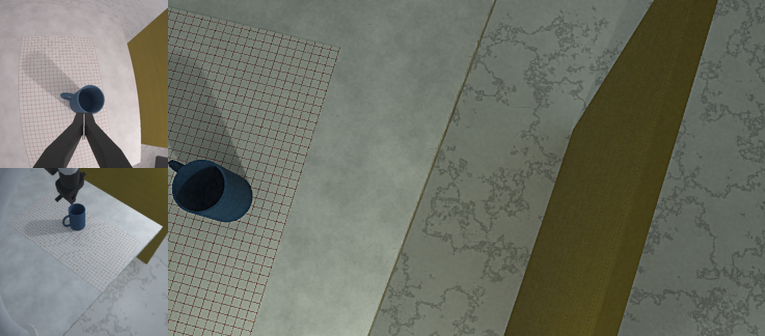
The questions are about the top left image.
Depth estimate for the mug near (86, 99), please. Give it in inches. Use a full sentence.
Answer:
Looking through the camera, the mug near (86, 99) is about 14.3 inches away.
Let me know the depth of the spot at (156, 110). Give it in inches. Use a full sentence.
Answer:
The camera is separated from the spot at (156, 110) by 22.1 inches.
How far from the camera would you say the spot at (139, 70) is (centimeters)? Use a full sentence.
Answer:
The spot at (139, 70) is at a depth of 71.8 centimeters.
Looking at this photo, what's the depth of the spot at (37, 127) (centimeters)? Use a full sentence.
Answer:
From the lens, the spot at (37, 127) is about 29.6 centimeters away.
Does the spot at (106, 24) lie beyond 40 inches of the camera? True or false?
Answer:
False
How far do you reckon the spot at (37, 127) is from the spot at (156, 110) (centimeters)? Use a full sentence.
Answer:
As the crow flies, the spot at (37, 127) to the spot at (156, 110) is 63.4 centimeters.
